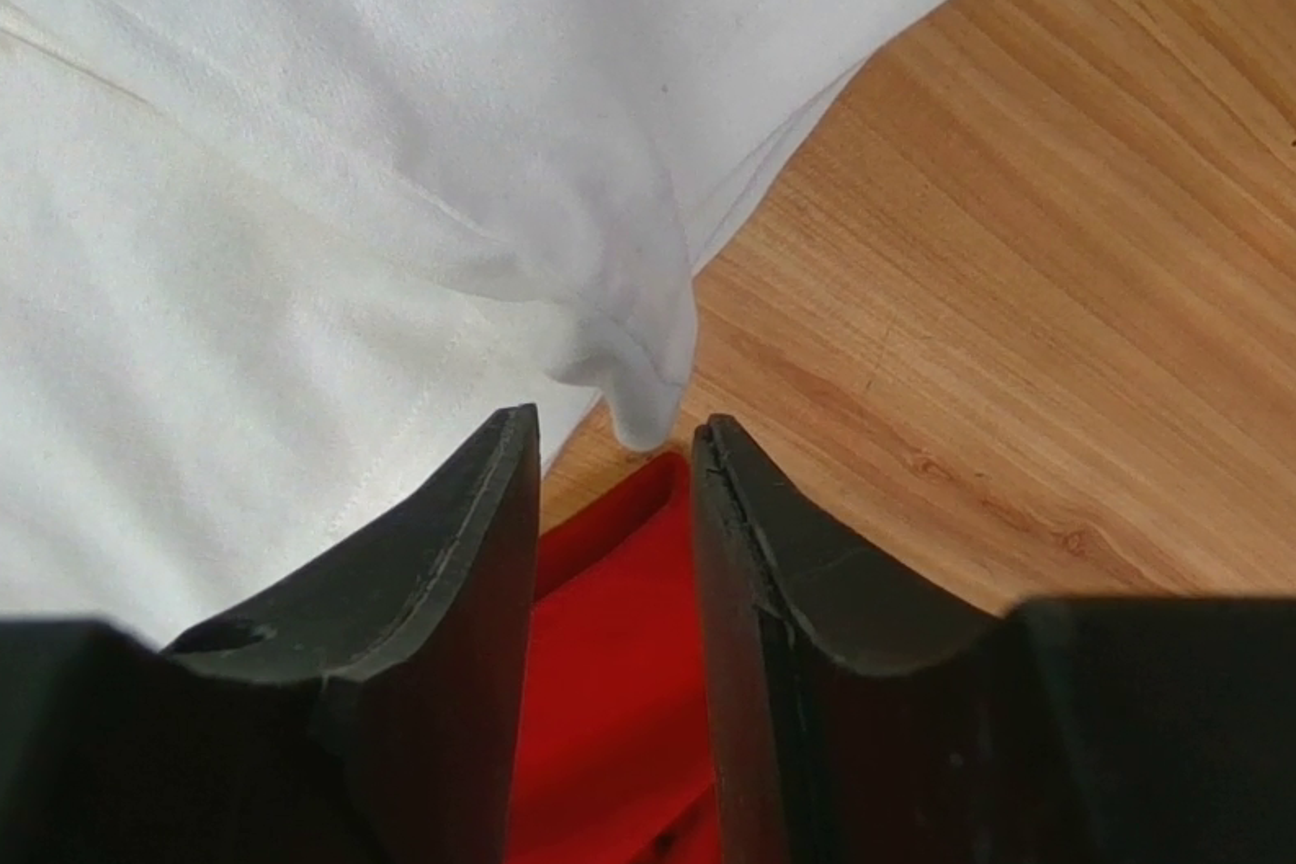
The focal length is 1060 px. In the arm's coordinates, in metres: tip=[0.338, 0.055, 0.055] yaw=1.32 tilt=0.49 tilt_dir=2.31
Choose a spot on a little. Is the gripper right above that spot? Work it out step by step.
Little: at (631, 420)
Spot straight below the gripper: (565, 342)
Offset right in the image ≈ 0.012 m
Offset up in the image ≈ -0.018 m
Image right, in the arm's axes = (cos(yaw), sin(yaw)) = (cos(1.32), sin(1.32)) = (0.248, 0.969)
Image up, in the arm's axes = (-sin(yaw), cos(yaw)) = (-0.969, 0.248)
Move = offset right × image right + offset up × image up = 0.012 × (0.248, 0.969) + (-0.018) × (-0.969, 0.248) = (0.020, 0.007) m
Goal = tip + move = (0.338, 0.055) + (0.020, 0.007) = (0.358, 0.062) m
Length of the move = √(0.020² + 0.007²) = 0.021 m
Lined up (within 0.02 m)? 0.021 ≥ 0.02, so no
